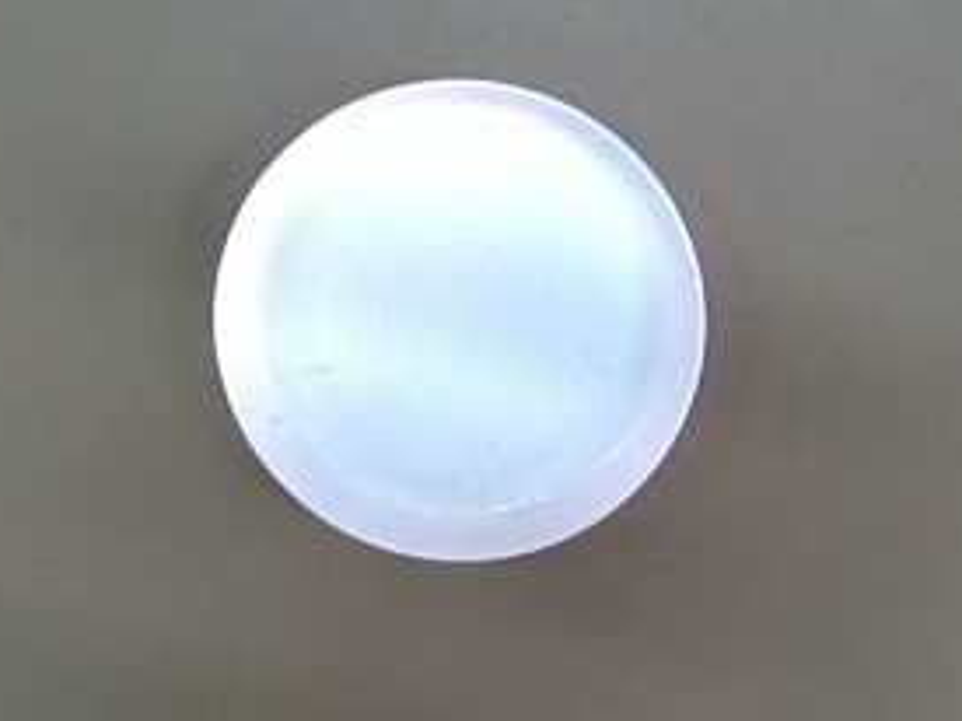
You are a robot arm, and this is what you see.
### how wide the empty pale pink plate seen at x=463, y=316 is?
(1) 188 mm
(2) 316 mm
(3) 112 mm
(1) 188 mm

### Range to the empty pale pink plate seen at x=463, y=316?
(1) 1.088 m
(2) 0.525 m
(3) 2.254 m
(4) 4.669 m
(2) 0.525 m

